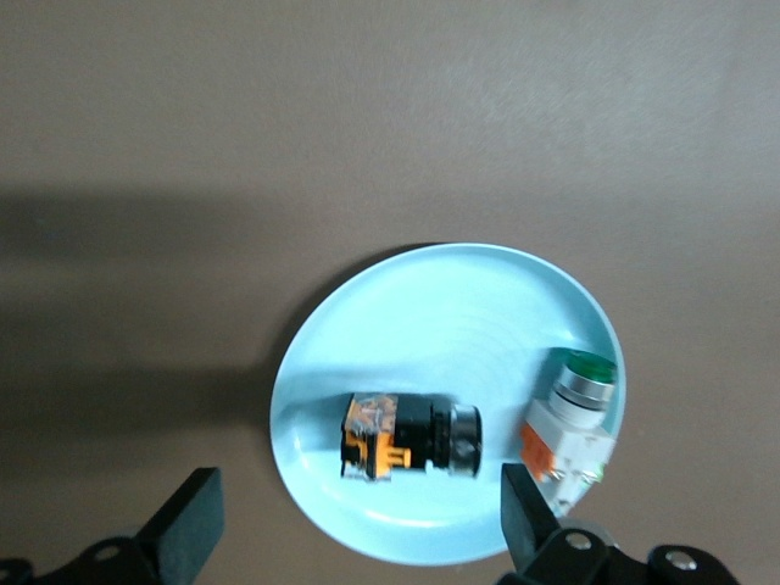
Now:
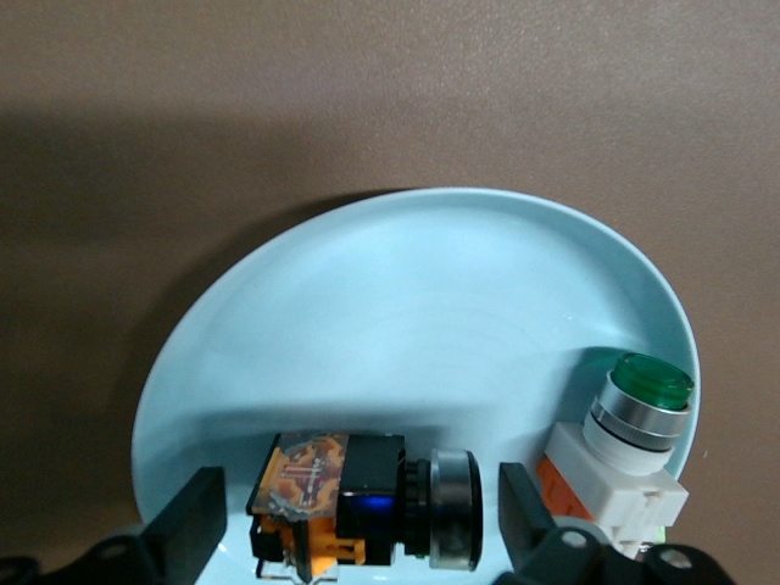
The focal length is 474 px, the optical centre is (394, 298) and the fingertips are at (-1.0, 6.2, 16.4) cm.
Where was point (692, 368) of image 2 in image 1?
[617, 360]
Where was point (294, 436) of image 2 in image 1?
[362, 395]
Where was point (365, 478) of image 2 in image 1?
[411, 415]
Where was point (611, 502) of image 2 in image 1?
[563, 440]
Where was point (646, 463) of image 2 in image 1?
[587, 418]
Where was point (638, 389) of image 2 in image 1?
[582, 370]
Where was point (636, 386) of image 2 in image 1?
[582, 369]
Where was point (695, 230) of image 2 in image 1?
[619, 275]
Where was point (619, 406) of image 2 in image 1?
[571, 382]
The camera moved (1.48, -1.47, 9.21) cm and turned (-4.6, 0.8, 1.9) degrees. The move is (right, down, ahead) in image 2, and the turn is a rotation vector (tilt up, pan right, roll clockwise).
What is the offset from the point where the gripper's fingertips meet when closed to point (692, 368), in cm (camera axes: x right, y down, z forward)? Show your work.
Match in image 1: (617, 360)
Lens distortion: small
Without the rotation = (617, 360) rotated by (4.6, -0.8, -1.9) degrees = (609, 314)
Shift in x = 609 - 692 = -83 px
Pixels from centre = 609 - 394 = 215 px
Depth = (focal length * move right - pixels from centre * move ahead) / shift = (474 * 1.48 - 215 * 9.21) / (-83) = (701.52 - 1980.15) / (-83) = -1278.63 / (-83) = 15.4 cm
Right of the camera = (x - centre x) * depth / focal length = (692 - 394) * 15.4 / 474 = 9.7 cm
Down from the camera = (y - centre y) * depth / focal length = (368 - 298) * 15.4 / 474 = 2.3 cm
From the fingertips = (right, down, depth) - fingertips = (9.7, 2.3, 15.4) - (-1.0, 6.2, 16.4) = (10.7, -3.9, -1.0) cm
Is that point where the fingertips would close? no
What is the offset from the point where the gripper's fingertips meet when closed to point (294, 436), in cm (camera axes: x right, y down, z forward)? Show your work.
Match in image 1: (362, 395)
Lens distortion: small
Without the rotation = (362, 395) rotated by (4.6, -0.8, -1.9) degrees = (358, 357)
Shift in y = 357 - 436 = -79 px
Pixels from centre = 357 - 298 = 59 px
Depth = (focal length * move down - pixels from centre * move ahead) / shift = (474 * (-1.47) - 59 * 9.21) / (-79) = (-696.78 - 543.39) / (-79) = -1240.17 / (-79) = 15.7 cm
Right of the camera = (x - centre x) * depth / focal length = (294 - 394) * 15.7 / 474 = -3.3 cm
Down from the camera = (y - centre y) * depth / focal length = (436 - 298) * 15.7 / 474 = 4.6 cm
From the fingertips = (right, down, depth) - fingertips = (-3.3, 4.6, 15.7) - (-1.0, 6.2, 16.4) = (-2.3, -1.6, -0.7) cm
Is that point where the fingertips would close? maybe
